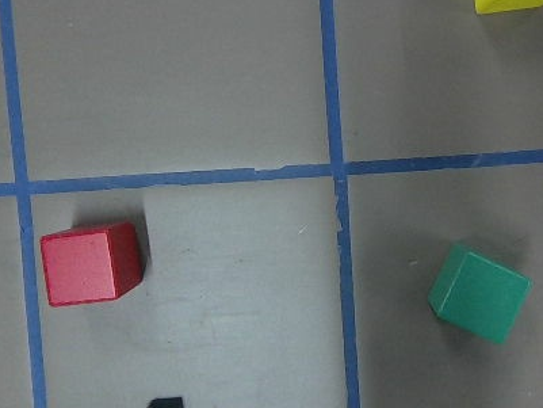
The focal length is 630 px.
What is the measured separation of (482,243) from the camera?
46.4 cm

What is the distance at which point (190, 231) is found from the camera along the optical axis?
48.6cm

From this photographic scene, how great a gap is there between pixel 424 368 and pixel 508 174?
0.161 meters

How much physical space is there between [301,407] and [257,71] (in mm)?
259

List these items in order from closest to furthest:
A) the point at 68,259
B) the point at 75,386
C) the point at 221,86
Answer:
the point at 68,259, the point at 221,86, the point at 75,386

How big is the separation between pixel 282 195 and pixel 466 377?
19.8cm

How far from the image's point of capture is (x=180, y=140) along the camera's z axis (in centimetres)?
48.0

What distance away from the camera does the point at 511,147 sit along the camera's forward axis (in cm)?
45.6

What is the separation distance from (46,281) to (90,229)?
0.059 metres

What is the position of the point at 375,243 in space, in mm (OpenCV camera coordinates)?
(79, 30, 472)

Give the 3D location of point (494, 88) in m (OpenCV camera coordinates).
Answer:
(0.166, -0.086, 0.453)

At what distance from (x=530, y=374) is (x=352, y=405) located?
138 millimetres

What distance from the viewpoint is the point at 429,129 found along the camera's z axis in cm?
46.1

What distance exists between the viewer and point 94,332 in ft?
1.641

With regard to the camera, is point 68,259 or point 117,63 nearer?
point 68,259

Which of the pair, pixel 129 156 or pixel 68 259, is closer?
pixel 68 259

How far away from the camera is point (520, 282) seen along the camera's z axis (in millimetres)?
413

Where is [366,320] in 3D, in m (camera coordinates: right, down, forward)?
(0.072, 0.089, 0.478)

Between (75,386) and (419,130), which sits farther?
(75,386)

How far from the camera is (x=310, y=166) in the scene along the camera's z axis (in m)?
0.472

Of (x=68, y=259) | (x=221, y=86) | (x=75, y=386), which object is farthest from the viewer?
(x=75, y=386)

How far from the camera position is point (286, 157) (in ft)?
1.552

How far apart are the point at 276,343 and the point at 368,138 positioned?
0.562 feet
